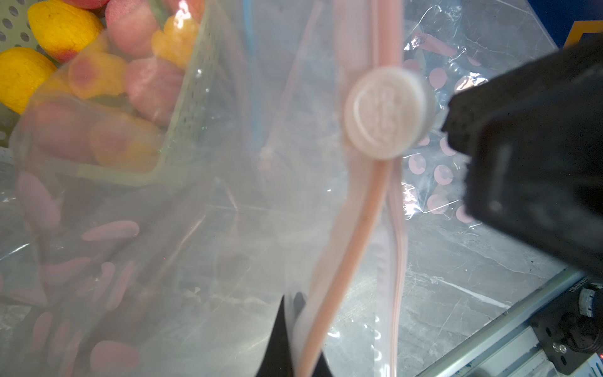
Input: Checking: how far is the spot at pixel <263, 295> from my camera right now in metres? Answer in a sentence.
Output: Relative to the camera, the spot at pixel <263, 295> sits at a depth of 0.250 meters.
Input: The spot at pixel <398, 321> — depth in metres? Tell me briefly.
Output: The depth of the spot at pixel <398, 321> is 0.266 meters.
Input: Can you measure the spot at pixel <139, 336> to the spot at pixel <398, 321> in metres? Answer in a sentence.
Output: Measured point to point, the spot at pixel <139, 336> and the spot at pixel <398, 321> are 0.300 meters apart.
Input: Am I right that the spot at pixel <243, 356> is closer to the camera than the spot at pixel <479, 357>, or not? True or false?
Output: True
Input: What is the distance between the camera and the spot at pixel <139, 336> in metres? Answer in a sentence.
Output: The range from the camera to the spot at pixel <139, 336> is 0.226 meters.
